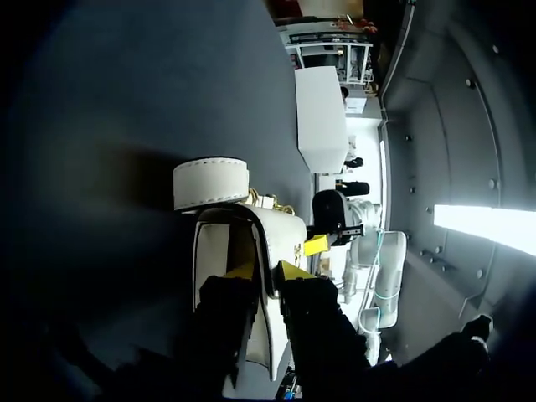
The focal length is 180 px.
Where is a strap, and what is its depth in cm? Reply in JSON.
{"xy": [211, 181], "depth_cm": 8.2}
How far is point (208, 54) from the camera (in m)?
0.113
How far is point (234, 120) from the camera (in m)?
0.169
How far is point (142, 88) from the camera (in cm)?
6.6
